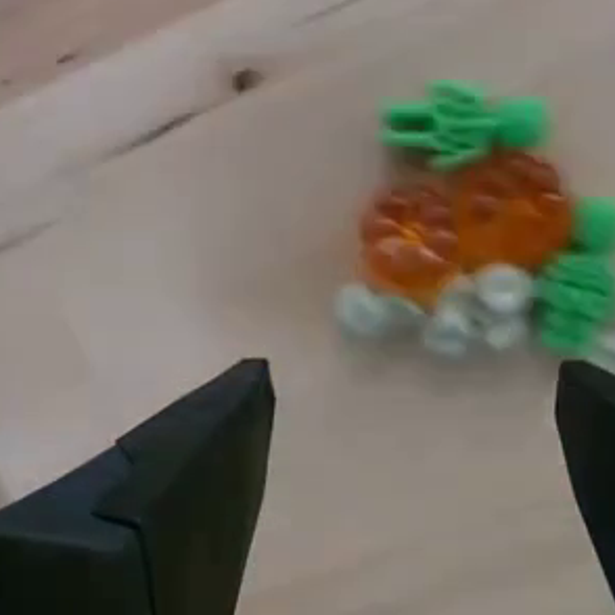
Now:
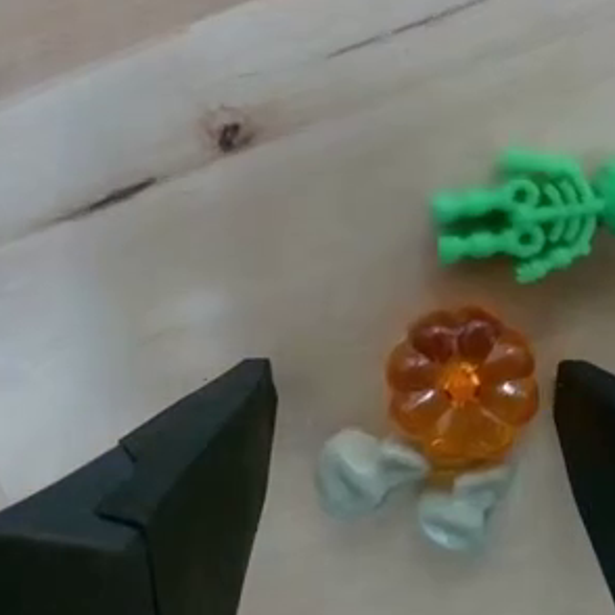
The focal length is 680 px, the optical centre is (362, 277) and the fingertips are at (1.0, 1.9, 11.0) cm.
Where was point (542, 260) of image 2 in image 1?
[455, 155]
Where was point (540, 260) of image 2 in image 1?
[454, 155]
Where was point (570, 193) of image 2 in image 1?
[473, 112]
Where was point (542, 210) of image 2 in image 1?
[454, 121]
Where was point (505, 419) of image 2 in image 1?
[444, 257]
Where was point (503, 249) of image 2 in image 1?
[433, 141]
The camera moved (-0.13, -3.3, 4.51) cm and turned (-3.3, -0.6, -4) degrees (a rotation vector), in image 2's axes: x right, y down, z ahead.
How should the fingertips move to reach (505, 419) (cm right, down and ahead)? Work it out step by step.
In image 1: (444, 257)
Lens distortion: small
With the camera's turn undone = (444, 257) rotated by (3.3, 0.6, 4) degrees = (454, 224)
Parallax in y = 224 − 419 = -195 px
Pixels from centre = 224 − 277 = -53 px
Depth = (focal length × move down − pixels from centre × move ahead) ÷ parallax = (680 × (-3.3) − (-53) × 4.51) ÷ (-195) = (-2244 − (-239.03)) ÷ (-195) = -2004.97 ÷ (-195) = 10.3 cm
Right of the camera = (x − centre x) × depth ÷ focal length = (505 − 362) × 10.3 ÷ 680 = 2.2 cm
Down from the camera = (y − centre y) × depth ÷ focal length = (419 − 277) × 10.3 ÷ 680 = 2.2 cm
From the fingertips = (right, down, depth) − fingertips = (2.2, 2.2, 10.3) − (1.0, 1.9, 11.0) = (1.2, 0.3, -0.7) cm
Between the fingers? yes
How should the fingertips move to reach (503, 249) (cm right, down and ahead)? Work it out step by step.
In image 1: (433, 141)
Lens distortion: small
With the camera's turn undone = (433, 141) rotated by (3.3, 0.6, 4) degrees = (452, 105)
Parallax in y = 105 − 249 = -144 px
Pixels from centre = 105 − 277 = -172 px
Depth = (focal length × move down − pixels from centre × move ahead) ÷ parallax = (680 × (-3.3) − (-172) × 4.51) ÷ (-144) = (-2244 − (-775.72)) ÷ (-144) = -1468.28 ÷ (-144) = 10.2 cm
Right of the camera = (x − centre x) × depth ÷ focal length = (503 − 362) × 10.2 ÷ 680 = 2.1 cm
Down from the camera = (y − centre y) × depth ÷ focal length = (249 − 277) × 10.2 ÷ 680 = -0.4 cm
From the fingertips = (right, down, depth) − fingertips = (2.1, -0.4, 10.2) − (1.0, 1.9, 11.0) = (1.1, -2.3, -0.8) cm
Between the fingers? no
